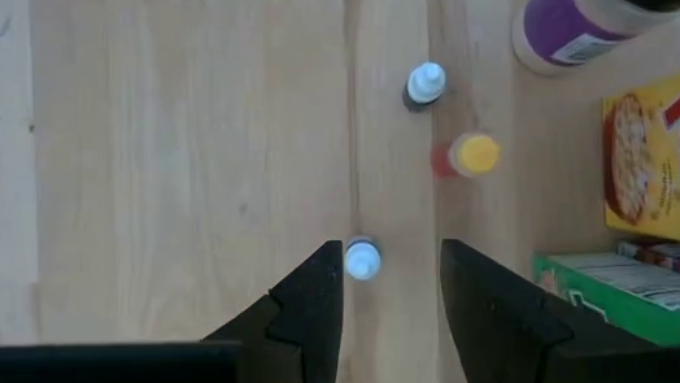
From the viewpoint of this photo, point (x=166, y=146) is 244mm away.
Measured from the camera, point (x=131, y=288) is 248mm away.
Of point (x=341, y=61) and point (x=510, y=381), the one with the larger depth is point (x=341, y=61).
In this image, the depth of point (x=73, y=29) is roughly 246mm.
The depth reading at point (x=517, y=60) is 231mm.
